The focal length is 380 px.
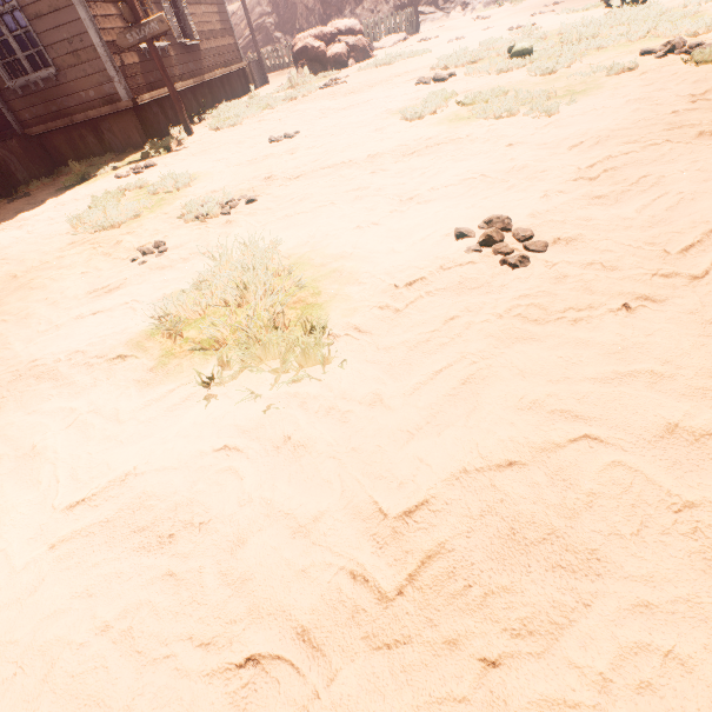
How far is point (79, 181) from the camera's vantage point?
7778 mm

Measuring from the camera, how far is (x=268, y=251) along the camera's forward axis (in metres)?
2.94

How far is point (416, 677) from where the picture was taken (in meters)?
0.95

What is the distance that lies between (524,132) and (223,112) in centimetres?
873

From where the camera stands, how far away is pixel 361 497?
1336 mm

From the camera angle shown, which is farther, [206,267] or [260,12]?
[260,12]

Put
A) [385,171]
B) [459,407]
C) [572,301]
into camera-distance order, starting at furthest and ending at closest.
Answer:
[385,171] > [572,301] > [459,407]

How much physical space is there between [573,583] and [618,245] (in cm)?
186

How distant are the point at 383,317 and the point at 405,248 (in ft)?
2.50

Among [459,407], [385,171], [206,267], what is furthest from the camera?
[385,171]

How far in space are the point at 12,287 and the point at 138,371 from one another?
2.92 meters

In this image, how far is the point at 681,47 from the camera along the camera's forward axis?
17.0 ft

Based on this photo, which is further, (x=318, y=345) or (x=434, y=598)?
(x=318, y=345)

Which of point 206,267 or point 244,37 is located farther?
point 244,37

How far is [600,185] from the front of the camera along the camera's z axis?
274cm

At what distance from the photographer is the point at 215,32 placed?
12.5 meters

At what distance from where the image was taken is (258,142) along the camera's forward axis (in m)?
6.98

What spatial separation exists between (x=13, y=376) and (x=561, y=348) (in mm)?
3326

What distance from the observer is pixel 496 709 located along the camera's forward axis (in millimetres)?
875

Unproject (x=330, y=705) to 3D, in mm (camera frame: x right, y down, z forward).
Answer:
(-65, 876, 943)

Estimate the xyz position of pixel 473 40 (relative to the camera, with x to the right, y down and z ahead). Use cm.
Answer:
(344, -922, 1107)

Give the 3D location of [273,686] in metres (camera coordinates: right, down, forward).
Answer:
(-0.22, 0.88, 1.00)

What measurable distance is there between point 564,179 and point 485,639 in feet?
10.2
